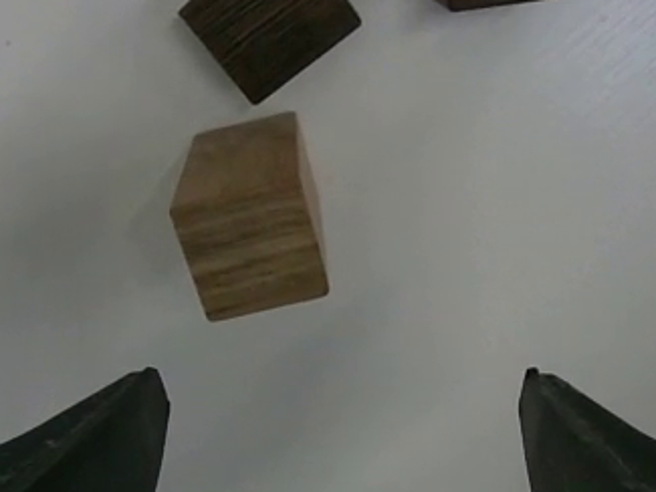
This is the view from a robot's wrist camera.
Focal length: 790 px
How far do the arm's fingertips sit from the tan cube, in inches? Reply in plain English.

From the end effector fingertips to the tan cube it is 1.9 in.

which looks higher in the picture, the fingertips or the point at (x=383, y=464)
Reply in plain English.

In the picture, the fingertips appear higher than the point at (x=383, y=464).

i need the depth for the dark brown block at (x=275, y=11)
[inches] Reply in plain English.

The dark brown block at (x=275, y=11) appears at a camera distance of 7.6 in.

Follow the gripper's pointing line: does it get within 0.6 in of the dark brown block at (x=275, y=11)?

no

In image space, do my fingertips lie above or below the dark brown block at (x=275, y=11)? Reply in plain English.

The fingertips appear below the dark brown block at (x=275, y=11) in the image.

